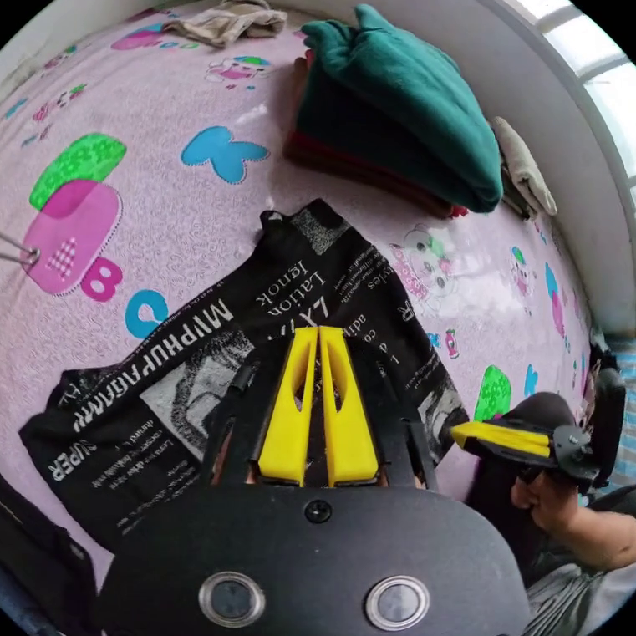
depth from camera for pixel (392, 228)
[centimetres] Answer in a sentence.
Seen from the camera, pixel (392, 228) lies at a depth of 29.4 cm.
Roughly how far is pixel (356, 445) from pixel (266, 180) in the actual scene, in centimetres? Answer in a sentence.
Pixel (356, 445) and pixel (266, 180) sit about 27.2 cm from each other.
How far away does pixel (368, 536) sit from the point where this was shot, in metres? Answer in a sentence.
Pixel (368, 536) appears at a camera distance of 0.038 m.
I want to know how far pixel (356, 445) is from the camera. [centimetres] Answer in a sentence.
Pixel (356, 445) lies at roughly 6.7 cm from the camera.
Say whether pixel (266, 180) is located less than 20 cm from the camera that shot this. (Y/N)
N
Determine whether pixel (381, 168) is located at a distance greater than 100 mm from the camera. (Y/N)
Y
